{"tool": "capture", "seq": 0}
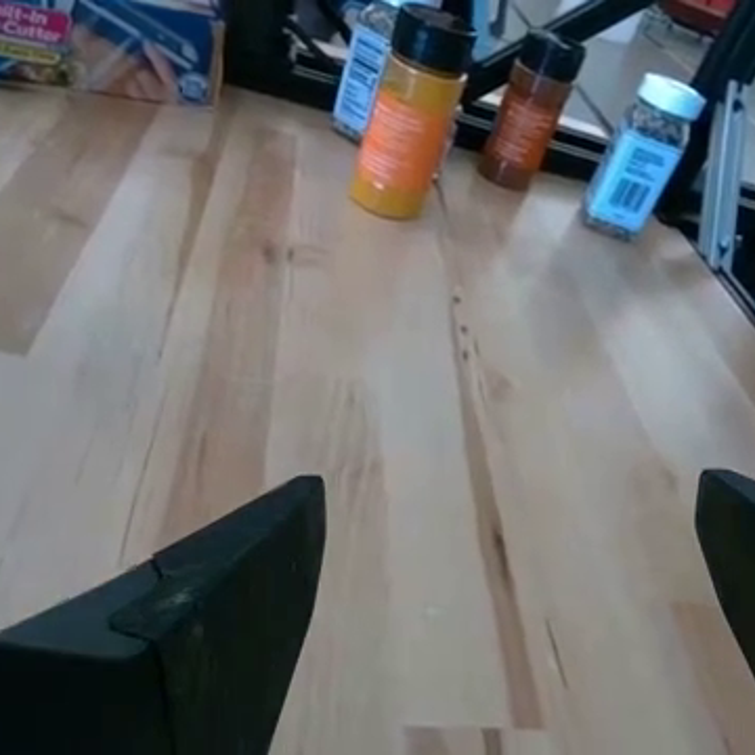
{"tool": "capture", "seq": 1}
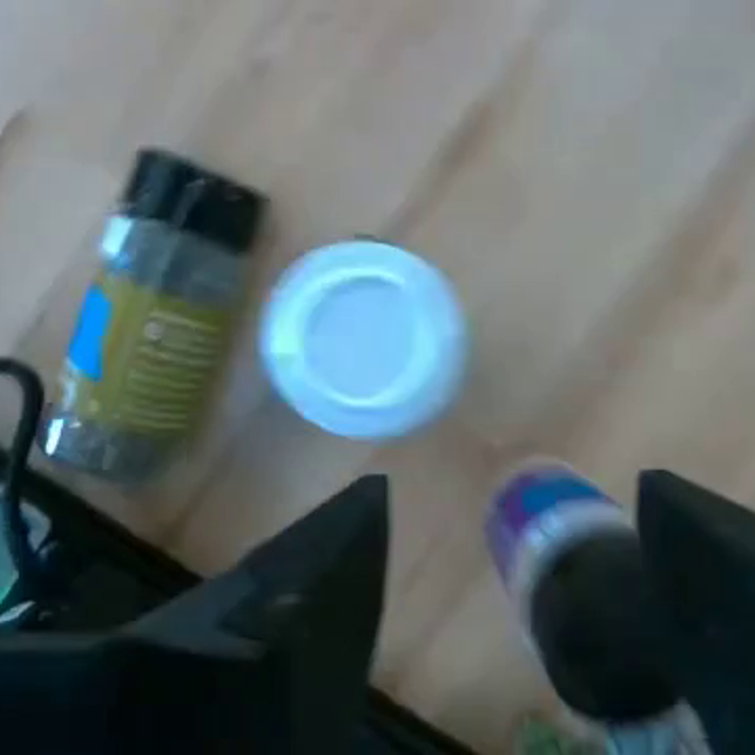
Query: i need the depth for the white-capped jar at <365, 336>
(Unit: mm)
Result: 153 mm
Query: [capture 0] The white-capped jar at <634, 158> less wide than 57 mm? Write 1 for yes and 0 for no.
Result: 1
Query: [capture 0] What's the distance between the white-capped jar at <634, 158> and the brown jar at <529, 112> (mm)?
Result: 81 mm
